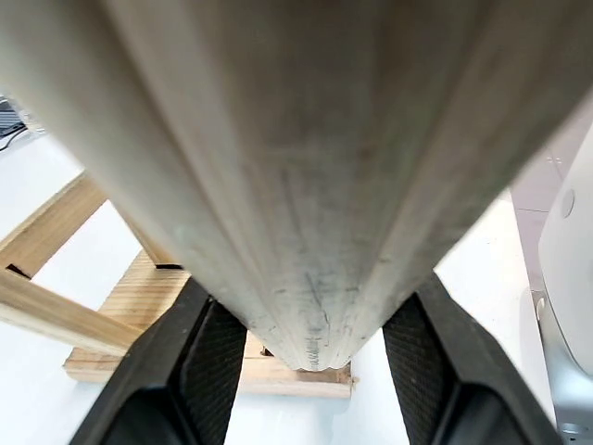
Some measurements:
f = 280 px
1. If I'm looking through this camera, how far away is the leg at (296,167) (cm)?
3.8
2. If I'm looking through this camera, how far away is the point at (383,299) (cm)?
6.6
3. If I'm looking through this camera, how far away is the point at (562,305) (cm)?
19.8
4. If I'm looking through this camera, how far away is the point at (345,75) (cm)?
3.0
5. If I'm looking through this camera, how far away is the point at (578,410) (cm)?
21.4
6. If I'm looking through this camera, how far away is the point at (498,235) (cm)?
32.7
